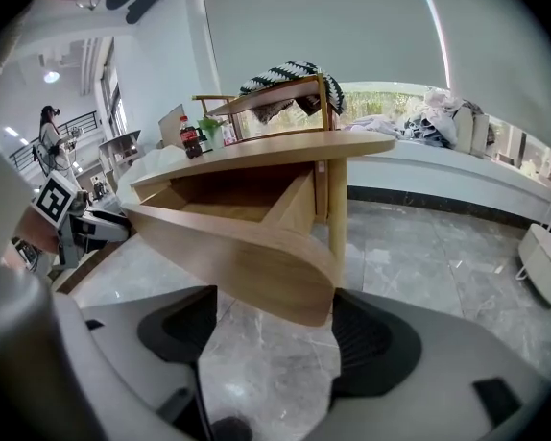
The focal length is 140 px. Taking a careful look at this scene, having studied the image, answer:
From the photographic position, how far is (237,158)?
17.8 cm

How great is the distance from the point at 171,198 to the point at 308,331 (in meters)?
0.530

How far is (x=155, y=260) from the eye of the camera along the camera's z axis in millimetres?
717

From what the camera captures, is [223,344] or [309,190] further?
[223,344]

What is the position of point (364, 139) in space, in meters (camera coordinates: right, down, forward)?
(0.122, -0.111, 0.167)

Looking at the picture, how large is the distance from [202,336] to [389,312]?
0.310 feet

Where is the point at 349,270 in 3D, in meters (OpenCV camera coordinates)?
(0.284, 0.190, 0.505)

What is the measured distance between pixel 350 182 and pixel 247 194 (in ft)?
2.589

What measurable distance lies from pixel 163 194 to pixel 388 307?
0.424 m

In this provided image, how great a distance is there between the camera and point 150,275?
62.2 centimetres

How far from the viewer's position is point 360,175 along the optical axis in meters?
0.816

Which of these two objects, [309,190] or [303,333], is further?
[303,333]

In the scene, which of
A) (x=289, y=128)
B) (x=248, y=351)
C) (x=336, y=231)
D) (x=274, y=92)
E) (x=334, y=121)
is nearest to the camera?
(x=336, y=231)

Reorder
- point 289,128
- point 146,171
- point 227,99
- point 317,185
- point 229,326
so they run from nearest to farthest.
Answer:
point 317,185, point 229,326, point 227,99, point 289,128, point 146,171

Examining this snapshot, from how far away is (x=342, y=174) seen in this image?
21.2 centimetres

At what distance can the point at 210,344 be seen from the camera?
1.150 feet

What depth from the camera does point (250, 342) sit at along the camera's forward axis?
35.4cm

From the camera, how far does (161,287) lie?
0.547 metres

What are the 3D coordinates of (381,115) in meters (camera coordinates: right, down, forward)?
(0.746, -0.729, 0.755)

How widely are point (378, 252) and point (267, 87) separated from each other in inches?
33.36

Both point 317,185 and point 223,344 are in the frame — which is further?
point 223,344

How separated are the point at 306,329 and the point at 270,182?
43.9 centimetres

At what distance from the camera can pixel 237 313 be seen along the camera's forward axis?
43.6cm
